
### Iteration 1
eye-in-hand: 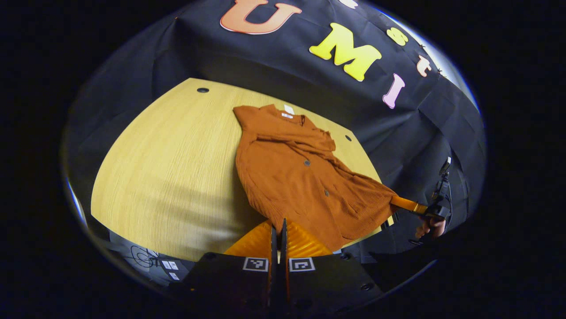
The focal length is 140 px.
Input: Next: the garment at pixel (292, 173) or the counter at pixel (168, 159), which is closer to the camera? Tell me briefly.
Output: the counter
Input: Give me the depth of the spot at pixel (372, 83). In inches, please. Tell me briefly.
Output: About 21.4 inches.
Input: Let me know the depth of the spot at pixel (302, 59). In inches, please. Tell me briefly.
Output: Depth: 17.8 inches.

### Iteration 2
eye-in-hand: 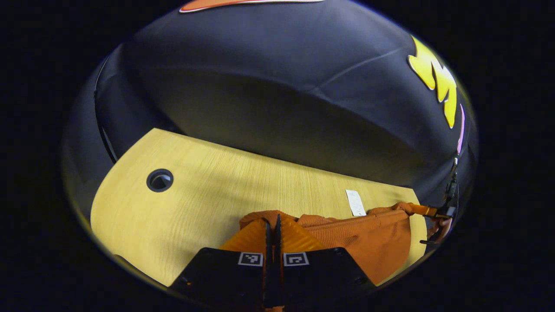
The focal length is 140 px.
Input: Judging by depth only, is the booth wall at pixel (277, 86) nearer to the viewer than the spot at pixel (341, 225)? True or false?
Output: True
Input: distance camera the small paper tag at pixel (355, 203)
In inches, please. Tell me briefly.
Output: The camera is 10.3 inches from the small paper tag at pixel (355, 203).
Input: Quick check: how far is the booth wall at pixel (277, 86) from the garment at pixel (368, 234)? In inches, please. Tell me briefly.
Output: Straight line: 12.9 inches.
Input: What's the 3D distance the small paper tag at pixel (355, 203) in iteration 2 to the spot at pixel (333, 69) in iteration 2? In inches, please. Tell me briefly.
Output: ~11.5 inches
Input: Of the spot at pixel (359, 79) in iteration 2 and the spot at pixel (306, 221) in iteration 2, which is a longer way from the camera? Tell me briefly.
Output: The spot at pixel (306, 221) in iteration 2 is farther.
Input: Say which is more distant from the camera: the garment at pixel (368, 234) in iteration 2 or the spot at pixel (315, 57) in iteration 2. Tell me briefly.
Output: It would be the garment at pixel (368, 234) in iteration 2.
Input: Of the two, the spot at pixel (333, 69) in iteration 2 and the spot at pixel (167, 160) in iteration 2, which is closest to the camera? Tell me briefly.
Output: The spot at pixel (333, 69) in iteration 2 is closer.
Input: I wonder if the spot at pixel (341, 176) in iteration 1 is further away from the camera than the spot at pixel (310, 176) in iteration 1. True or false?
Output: True
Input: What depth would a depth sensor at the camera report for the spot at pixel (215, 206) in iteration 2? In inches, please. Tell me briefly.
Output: About 6.9 inches from the camera.
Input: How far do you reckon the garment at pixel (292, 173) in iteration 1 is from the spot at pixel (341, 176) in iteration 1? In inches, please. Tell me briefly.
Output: It comes to 7.2 inches.
